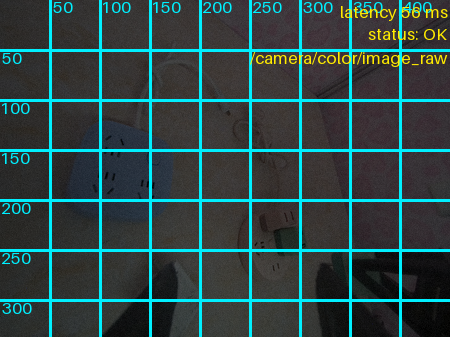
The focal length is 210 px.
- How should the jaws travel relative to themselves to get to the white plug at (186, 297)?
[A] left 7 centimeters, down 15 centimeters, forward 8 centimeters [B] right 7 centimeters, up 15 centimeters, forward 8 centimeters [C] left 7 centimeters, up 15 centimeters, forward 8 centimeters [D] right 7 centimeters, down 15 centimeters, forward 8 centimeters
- A
